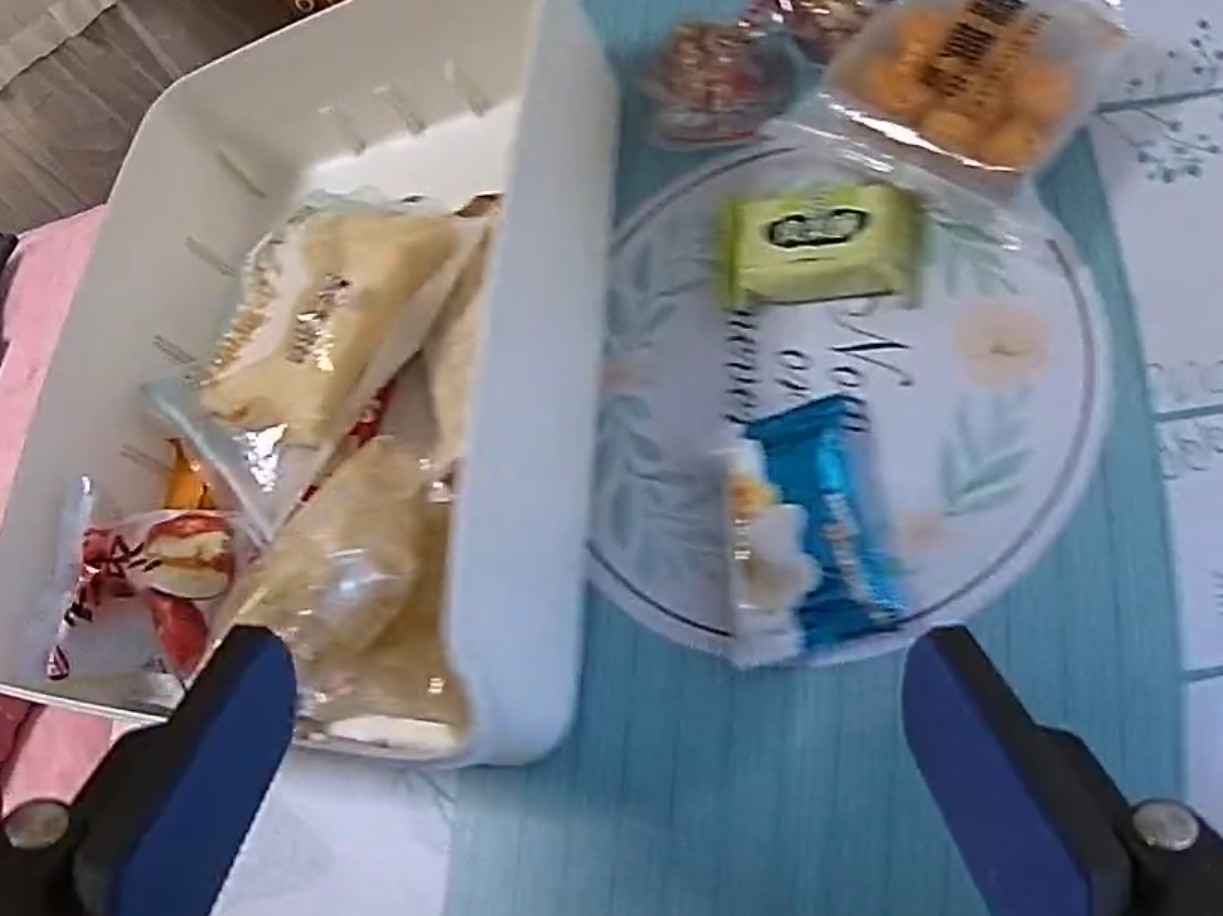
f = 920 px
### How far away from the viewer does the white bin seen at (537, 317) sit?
11.3 inches.

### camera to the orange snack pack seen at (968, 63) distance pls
11.1 inches.

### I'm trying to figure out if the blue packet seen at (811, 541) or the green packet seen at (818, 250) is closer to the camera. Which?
The blue packet.

